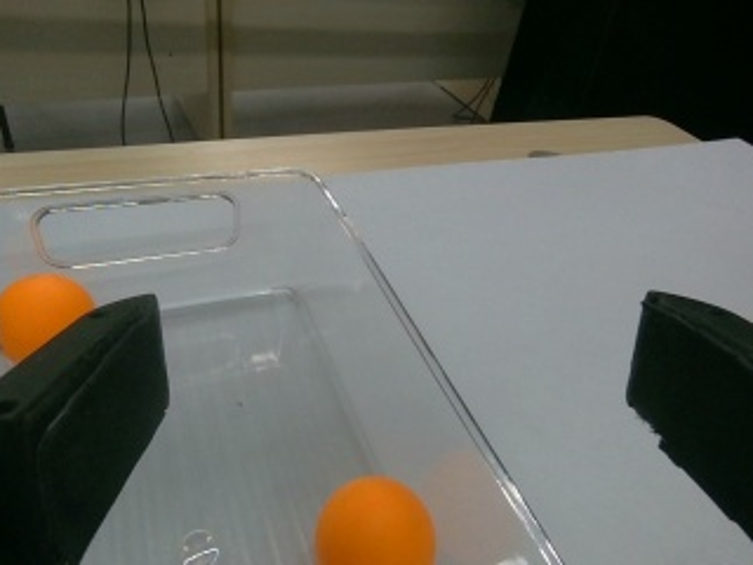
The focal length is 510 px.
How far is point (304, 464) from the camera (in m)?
0.22
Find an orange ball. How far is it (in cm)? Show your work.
Location: (375, 523)
Opposite edges: (318, 520), (429, 520)
Span in the image = 429 - 318 = 111 px
True span ≈ 3.7 cm
Depth = focal length × true span / span in the image = 510 × 3.7 / 111 = 17.0 cm
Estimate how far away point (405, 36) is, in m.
1.53
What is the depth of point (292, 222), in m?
0.26
